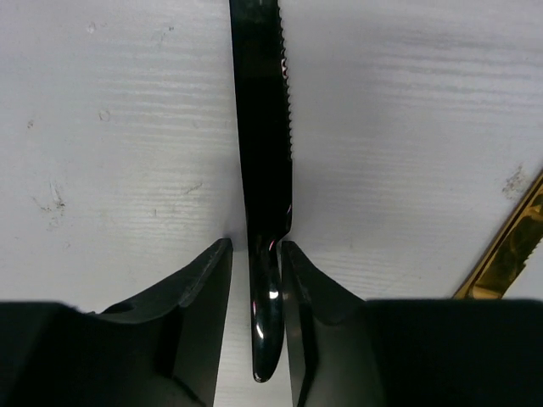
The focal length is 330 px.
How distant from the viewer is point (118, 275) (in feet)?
0.522

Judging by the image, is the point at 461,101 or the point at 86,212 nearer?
the point at 461,101

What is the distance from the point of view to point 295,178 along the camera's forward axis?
0.436ft

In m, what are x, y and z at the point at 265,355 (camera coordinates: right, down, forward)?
(-0.002, 0.076, 0.171)

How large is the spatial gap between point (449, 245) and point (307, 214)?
0.066 metres

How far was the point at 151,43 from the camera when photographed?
0.111m

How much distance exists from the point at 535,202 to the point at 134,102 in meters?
0.164

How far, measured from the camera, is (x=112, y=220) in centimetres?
14.4

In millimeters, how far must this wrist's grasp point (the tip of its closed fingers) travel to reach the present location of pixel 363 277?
53

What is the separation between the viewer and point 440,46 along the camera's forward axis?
4.31 inches

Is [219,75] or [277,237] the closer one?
[219,75]

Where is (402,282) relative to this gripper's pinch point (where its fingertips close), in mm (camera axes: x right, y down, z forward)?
(70, 18, 8)

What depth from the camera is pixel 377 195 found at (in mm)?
136

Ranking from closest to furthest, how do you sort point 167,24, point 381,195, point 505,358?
point 505,358 < point 167,24 < point 381,195

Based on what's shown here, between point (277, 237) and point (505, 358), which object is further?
point (277, 237)

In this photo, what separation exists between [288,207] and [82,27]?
0.314ft

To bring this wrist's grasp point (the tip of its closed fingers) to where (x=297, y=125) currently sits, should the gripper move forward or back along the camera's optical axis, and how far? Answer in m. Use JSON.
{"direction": "back", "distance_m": 0.026}

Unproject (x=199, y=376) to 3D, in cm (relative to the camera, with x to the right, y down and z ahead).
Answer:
(-1.7, 4.2, 8.2)

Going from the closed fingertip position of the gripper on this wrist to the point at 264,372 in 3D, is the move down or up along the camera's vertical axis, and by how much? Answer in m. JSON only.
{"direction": "down", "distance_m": 0.071}

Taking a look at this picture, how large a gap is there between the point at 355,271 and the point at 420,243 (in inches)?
1.24

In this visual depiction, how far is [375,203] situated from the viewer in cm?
13.8

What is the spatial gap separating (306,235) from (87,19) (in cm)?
11.3

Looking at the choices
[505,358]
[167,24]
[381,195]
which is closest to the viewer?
[505,358]

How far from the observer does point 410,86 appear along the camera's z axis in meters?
0.116

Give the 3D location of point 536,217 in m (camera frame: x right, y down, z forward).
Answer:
(0.113, 0.004, 0.138)

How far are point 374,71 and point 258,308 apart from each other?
113 millimetres

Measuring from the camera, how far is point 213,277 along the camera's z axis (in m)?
0.101
